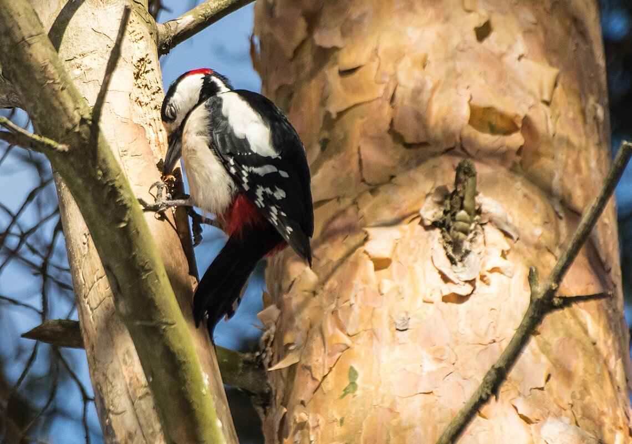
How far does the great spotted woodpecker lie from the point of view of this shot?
~758 mm
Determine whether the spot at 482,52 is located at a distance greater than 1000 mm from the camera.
no
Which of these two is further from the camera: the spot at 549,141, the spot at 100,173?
the spot at 549,141
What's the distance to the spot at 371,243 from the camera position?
~718 mm
